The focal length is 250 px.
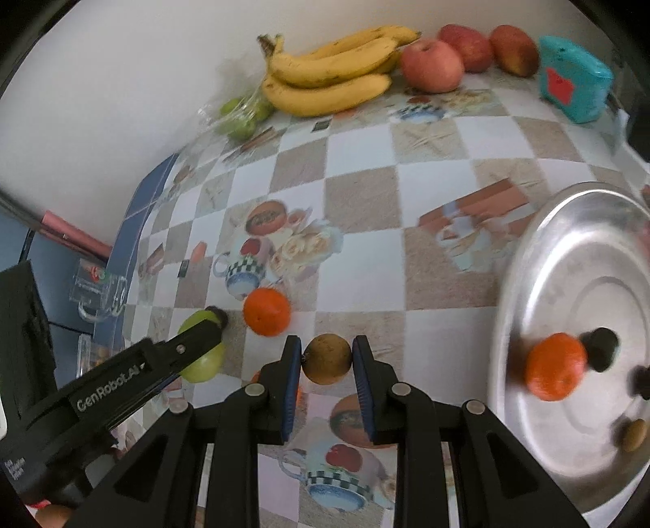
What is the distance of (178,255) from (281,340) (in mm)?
217

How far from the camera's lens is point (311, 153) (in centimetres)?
24.5

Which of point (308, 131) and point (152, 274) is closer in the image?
point (308, 131)

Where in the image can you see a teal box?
[573, 90]

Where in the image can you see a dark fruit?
(602,353)

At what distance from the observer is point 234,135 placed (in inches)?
12.32

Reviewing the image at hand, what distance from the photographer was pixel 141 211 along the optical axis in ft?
1.514

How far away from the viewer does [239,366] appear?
0.671ft

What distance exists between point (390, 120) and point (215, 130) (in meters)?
0.251

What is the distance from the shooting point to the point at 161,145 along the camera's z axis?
463 mm

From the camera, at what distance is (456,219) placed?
0.162m

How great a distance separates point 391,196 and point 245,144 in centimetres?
25.5

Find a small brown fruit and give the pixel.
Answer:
(634, 435)

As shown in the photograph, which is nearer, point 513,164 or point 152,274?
point 513,164

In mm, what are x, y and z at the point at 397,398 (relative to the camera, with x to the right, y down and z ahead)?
(23, 38, 71)

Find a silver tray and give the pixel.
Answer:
(569,260)

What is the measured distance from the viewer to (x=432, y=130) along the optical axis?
19.2 cm

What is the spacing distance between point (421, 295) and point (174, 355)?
15.8cm

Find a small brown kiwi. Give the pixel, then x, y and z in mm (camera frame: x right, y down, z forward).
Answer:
(327, 359), at (2, 39, 116)

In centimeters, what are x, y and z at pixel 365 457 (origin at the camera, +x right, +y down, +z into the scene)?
(2.8, 12.2, 13.7)

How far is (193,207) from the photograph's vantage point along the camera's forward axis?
0.320 meters
